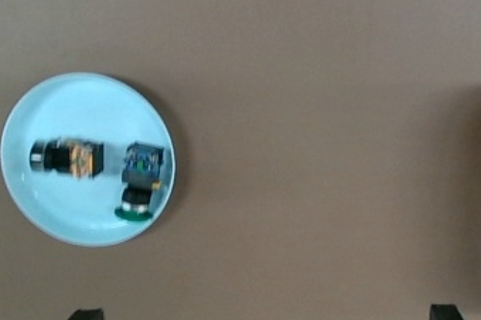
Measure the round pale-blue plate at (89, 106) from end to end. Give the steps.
True size ≈ 18.4 cm
Edge pixels: (0, 160), (174, 160)
Apparent size = 174 - 0 = 174 px
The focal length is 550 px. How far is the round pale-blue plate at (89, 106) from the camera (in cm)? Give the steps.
Distance from the camera = focal length · true size / apparent size = 550 · 18.4 / 174 = 58.2 cm
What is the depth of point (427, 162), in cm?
57.8
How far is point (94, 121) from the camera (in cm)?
58.2
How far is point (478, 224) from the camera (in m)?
0.59
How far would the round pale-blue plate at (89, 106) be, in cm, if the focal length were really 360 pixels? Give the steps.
Distance from the camera = focal length · true size / apparent size = 360 · 18.4 / 174 = 38.1 cm
